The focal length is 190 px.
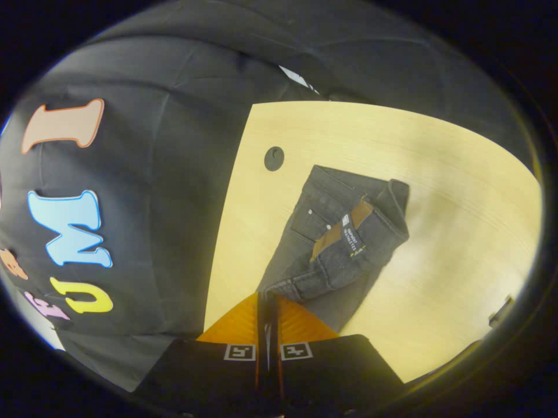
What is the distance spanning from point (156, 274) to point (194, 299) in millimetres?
281

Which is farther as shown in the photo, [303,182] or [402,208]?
[303,182]

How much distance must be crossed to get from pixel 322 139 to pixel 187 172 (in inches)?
16.17

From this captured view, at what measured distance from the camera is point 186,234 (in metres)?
0.586

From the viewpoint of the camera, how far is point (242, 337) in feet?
0.236

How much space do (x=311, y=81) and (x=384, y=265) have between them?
0.643 metres

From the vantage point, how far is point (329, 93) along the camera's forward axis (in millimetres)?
541

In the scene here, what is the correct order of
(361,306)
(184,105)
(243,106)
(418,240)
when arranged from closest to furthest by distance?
(418,240)
(361,306)
(184,105)
(243,106)

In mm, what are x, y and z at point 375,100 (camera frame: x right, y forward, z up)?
(304, 433, 379)

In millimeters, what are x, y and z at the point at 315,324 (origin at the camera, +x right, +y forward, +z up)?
(22, 86, -74)

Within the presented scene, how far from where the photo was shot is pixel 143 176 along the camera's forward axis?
0.432m

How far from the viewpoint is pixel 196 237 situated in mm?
613

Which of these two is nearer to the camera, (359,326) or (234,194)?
(359,326)

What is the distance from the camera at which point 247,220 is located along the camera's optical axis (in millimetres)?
443

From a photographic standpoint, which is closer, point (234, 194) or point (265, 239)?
point (265, 239)

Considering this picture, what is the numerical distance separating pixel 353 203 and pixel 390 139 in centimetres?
12.3

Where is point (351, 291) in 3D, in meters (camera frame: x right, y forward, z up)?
(0.100, 0.218, -0.124)

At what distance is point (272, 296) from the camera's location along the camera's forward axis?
12.5cm

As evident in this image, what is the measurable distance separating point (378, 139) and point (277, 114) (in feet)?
0.803

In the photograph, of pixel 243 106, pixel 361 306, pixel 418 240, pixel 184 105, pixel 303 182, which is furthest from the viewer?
pixel 243 106

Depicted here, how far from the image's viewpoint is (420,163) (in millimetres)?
191

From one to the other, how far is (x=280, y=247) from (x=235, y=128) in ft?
1.483

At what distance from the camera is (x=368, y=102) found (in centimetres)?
46.2
